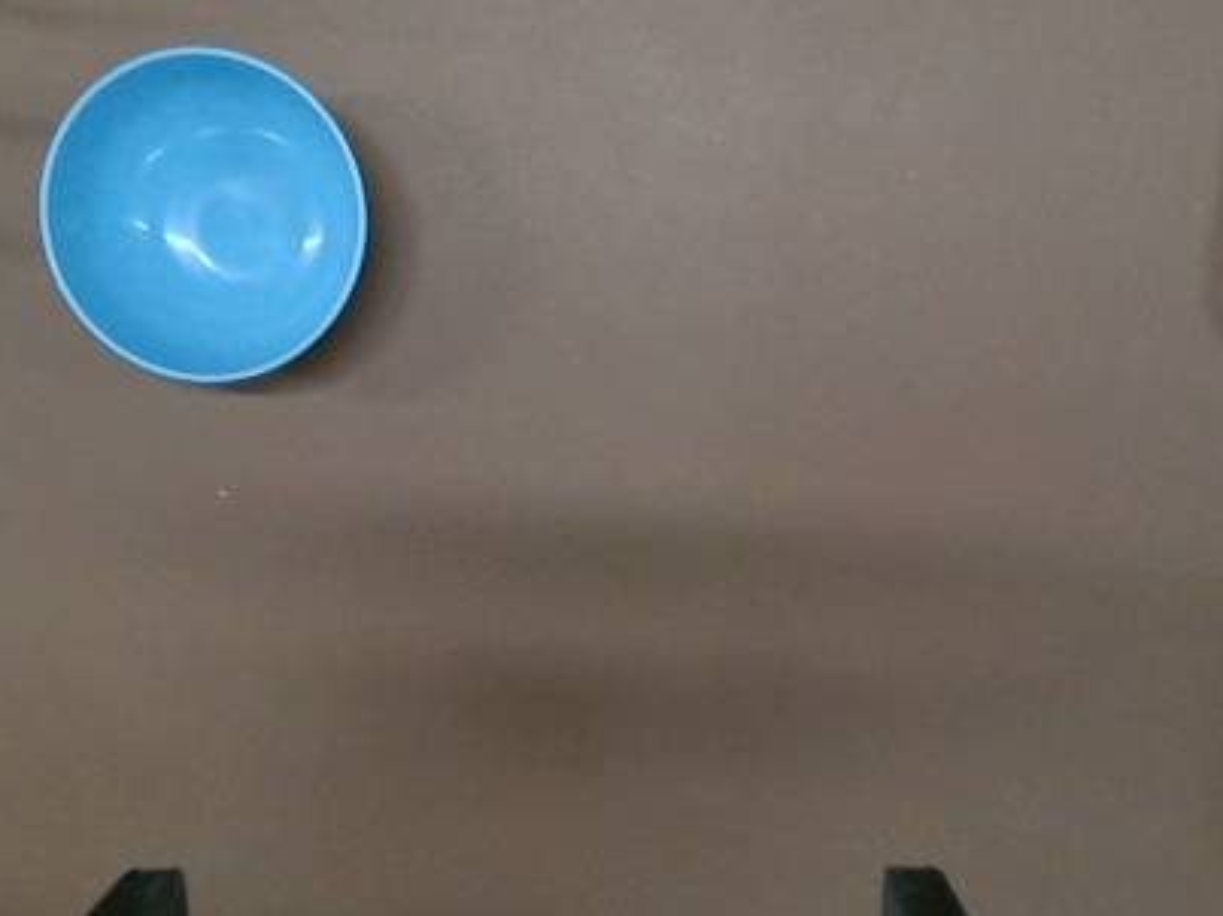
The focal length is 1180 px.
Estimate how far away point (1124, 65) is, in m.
0.51
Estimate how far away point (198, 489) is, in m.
0.54
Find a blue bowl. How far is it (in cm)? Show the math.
Position in the image: (201, 207)
Opposite edges: (203, 50), (203, 380)
Size in pixels = 380 − 50 = 330 px
Actual size ≈ 13.5 cm
Depth = focal length × actual size / size in pixels = 1180 × 13.5 / 330 = 48.3 cm
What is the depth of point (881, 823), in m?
0.56
